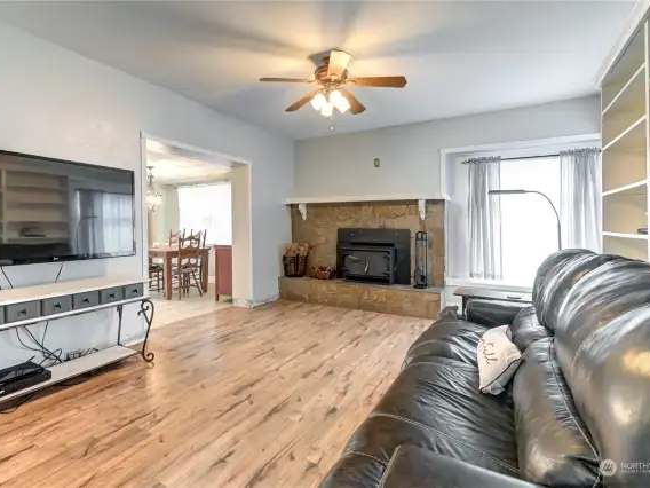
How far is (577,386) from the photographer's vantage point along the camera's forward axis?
99 cm

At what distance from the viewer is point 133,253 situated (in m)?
3.20

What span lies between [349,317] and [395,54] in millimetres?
2942

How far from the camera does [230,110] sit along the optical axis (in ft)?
14.1

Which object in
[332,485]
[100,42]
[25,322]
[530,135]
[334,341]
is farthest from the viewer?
[530,135]

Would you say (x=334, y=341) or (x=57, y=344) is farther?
(x=334, y=341)

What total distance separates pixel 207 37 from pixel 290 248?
3.41 meters

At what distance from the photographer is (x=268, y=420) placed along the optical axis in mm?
2115

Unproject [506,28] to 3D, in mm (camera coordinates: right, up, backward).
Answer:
(1330, 1582, -2626)

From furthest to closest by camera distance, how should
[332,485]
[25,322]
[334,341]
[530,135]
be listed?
[530,135]
[334,341]
[25,322]
[332,485]

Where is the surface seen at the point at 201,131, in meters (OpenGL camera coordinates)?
(-1.44, 1.32, -4.12)

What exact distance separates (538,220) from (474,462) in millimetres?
4199

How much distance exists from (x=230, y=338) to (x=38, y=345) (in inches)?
61.9

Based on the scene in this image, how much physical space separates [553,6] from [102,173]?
353 centimetres

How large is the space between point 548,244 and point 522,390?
3.81 metres

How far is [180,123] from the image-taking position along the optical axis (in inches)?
151

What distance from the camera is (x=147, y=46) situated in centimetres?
280

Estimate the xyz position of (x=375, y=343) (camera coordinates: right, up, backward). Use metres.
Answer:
(0.51, -0.99, -3.54)

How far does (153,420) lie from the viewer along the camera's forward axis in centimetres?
210

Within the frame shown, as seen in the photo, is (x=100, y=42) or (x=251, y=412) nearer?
(x=251, y=412)

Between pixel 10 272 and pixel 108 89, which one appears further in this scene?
pixel 108 89

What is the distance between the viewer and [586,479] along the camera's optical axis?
771 millimetres

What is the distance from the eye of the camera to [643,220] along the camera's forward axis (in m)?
2.83
